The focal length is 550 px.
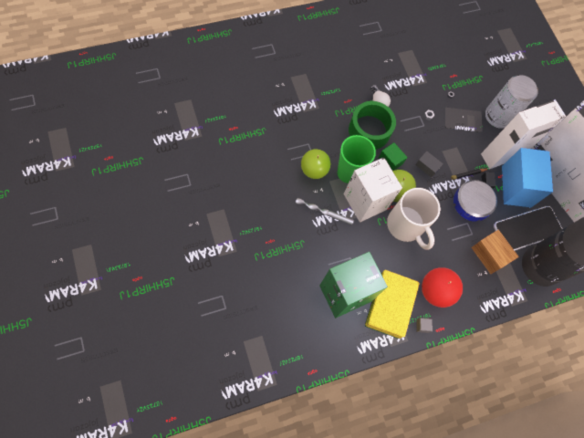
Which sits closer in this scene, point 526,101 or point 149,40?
point 526,101

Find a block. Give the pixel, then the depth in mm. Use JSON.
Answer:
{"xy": [526, 177], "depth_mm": 1117}

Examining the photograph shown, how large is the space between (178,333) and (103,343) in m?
0.137

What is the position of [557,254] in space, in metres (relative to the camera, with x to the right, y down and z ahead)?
(0.496, 0.065, 1.019)

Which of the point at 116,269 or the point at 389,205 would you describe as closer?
the point at 116,269

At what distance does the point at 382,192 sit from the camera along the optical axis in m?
1.041

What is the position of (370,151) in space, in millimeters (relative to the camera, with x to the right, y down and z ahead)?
(158, -136, 1107)

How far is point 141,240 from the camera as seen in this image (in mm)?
1089

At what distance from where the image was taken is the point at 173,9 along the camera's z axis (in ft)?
6.939

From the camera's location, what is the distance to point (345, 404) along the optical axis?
167.5 cm

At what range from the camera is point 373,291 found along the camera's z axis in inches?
37.78

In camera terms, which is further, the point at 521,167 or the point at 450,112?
the point at 450,112

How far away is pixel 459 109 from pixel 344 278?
0.551 metres

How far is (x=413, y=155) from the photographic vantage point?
1211mm

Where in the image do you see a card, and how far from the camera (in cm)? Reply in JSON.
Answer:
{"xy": [464, 119], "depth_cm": 125.4}

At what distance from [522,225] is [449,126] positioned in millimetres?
273

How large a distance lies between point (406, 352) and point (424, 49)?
718 mm

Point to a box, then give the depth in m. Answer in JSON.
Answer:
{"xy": [523, 132], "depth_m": 1.069}

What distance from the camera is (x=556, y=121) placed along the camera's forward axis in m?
1.074

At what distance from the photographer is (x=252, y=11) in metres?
2.146
